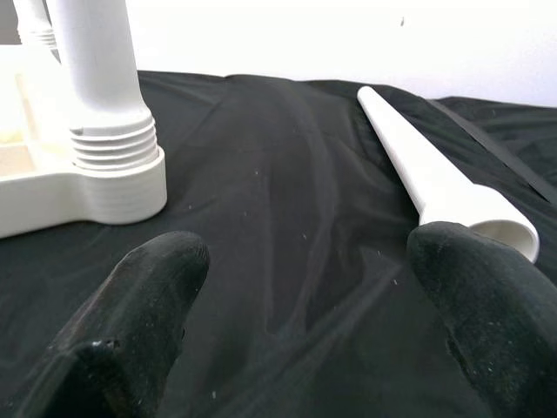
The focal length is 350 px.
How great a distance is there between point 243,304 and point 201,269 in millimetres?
107

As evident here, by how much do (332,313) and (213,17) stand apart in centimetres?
54.9

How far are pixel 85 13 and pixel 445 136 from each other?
1.412 feet

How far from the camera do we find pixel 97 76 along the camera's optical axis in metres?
0.202

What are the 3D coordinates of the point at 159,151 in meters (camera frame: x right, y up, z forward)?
(-0.086, 0.038, 0.253)

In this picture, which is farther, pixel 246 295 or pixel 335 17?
pixel 335 17

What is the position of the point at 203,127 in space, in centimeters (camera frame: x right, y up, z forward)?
(-8.8, 9.0, 40.9)

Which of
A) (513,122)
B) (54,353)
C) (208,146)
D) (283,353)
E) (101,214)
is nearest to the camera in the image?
(54,353)

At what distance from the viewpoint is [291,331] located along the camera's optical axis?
181 mm

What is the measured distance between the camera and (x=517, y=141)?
475mm

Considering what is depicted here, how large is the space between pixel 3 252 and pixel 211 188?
0.482 feet

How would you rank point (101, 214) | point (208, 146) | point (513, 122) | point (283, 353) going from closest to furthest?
point (283, 353) < point (101, 214) < point (208, 146) < point (513, 122)

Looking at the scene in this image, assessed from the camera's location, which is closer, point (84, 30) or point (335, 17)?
point (84, 30)

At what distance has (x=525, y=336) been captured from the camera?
62 mm

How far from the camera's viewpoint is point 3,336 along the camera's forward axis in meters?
0.167

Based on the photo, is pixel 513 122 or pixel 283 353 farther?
pixel 513 122

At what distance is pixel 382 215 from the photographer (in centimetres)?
27.7

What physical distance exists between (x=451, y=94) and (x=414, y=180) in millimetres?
404

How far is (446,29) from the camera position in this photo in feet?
1.788

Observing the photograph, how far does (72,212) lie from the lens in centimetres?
23.9

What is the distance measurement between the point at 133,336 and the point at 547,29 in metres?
0.694

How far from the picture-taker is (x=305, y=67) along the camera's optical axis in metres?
0.597

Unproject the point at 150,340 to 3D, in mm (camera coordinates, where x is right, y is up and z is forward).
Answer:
(-25, -26, 67)
